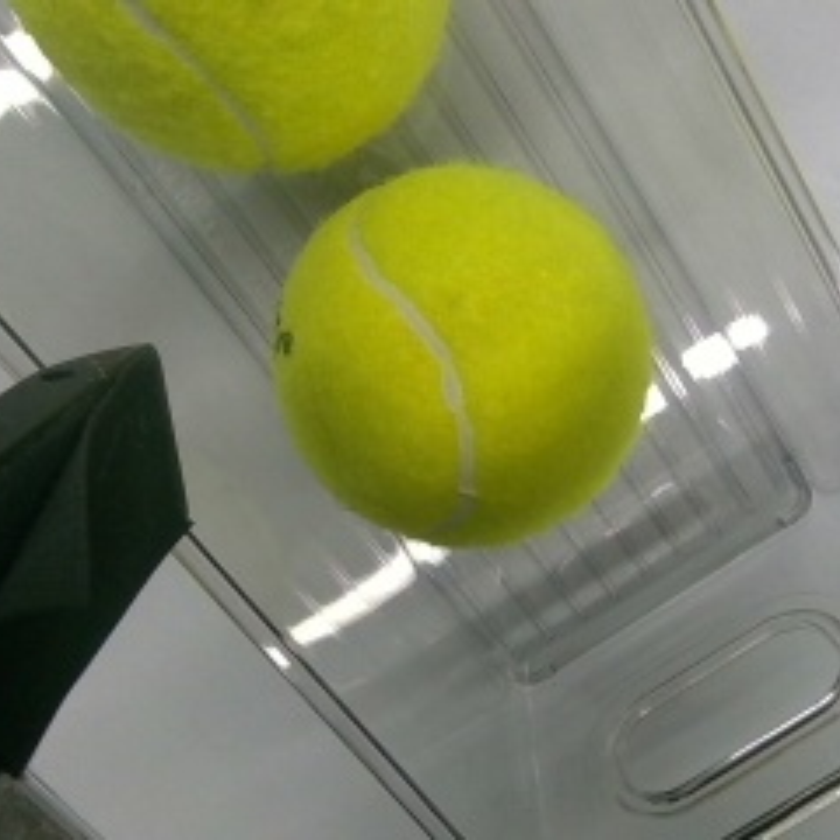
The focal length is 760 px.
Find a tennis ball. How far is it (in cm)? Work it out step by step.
Pixel: (250, 85)
Endpoints: (75, 85), (418, 85)
Apparent span = 418 - 75 = 343 px
Physical span ≈ 5.0 cm
Distance from the camera = focal length × physical span / apparent span = 760 × 5.0 / 343 = 11.1 cm
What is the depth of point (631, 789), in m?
0.150
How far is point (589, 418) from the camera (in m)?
0.116
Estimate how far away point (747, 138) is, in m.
0.165
